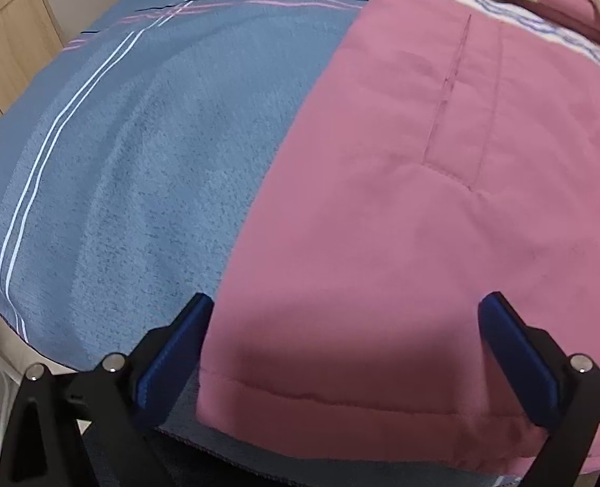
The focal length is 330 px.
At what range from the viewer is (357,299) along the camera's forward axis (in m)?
0.096

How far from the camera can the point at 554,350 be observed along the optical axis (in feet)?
0.208

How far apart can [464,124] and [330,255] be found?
0.266 feet

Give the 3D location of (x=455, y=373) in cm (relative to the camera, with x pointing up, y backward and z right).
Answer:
(-4.2, -8.8, 4.7)

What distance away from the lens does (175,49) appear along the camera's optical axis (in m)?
0.199

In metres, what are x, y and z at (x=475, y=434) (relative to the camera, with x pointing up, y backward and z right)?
(-0.064, -0.080, 0.052)

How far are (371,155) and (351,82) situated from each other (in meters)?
0.041

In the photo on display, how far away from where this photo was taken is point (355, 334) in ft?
0.306

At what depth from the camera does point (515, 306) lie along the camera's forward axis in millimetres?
93

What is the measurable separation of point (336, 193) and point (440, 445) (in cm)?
9.2

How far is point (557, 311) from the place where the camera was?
89mm

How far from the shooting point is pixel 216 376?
9.5cm

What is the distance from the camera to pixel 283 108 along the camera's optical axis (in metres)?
0.155

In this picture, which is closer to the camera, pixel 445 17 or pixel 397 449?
pixel 397 449

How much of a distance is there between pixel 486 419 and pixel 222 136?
16.2 centimetres

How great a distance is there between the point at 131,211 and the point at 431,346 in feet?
0.446

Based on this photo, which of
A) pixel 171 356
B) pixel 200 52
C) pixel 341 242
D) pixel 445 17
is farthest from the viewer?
pixel 200 52

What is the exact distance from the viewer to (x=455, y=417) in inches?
3.26

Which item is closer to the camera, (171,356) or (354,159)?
(171,356)

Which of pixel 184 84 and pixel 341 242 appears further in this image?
pixel 184 84

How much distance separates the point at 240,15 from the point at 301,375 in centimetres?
26.5

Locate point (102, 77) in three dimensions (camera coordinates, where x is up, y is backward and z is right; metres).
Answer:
(0.126, -0.205, -0.168)

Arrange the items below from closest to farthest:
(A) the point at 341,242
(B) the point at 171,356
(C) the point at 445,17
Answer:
1. (B) the point at 171,356
2. (A) the point at 341,242
3. (C) the point at 445,17
